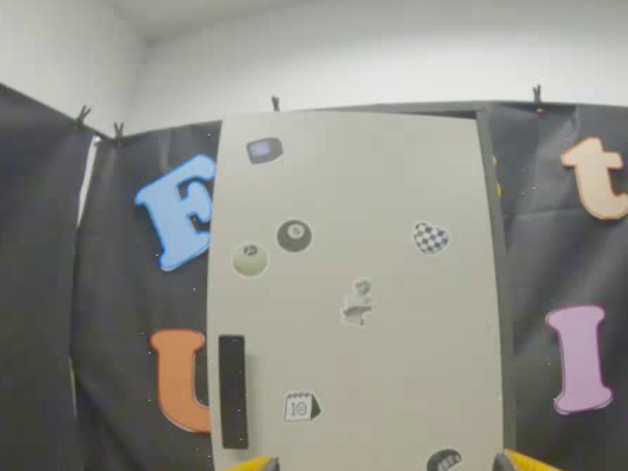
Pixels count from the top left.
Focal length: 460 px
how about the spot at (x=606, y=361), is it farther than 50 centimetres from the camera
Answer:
Yes.
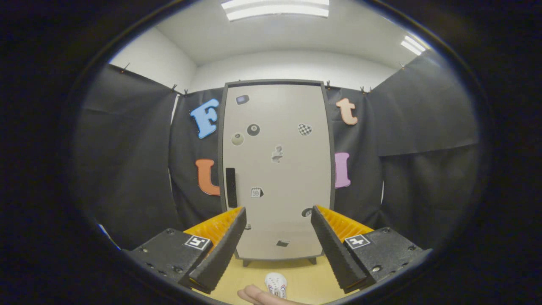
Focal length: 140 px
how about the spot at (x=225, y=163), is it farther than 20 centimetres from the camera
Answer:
Yes.
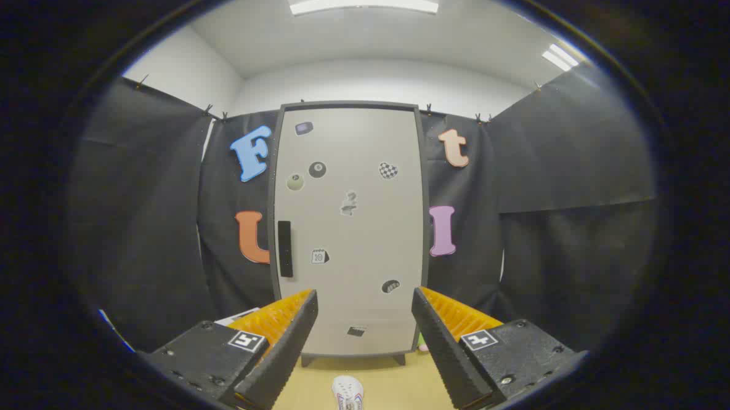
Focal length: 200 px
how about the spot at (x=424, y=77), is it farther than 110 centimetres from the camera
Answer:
Yes.
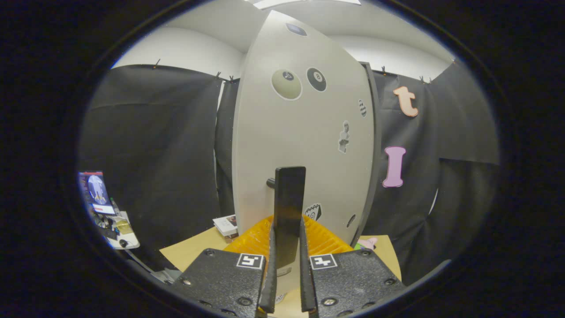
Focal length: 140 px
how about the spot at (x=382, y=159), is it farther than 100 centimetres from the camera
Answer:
No.
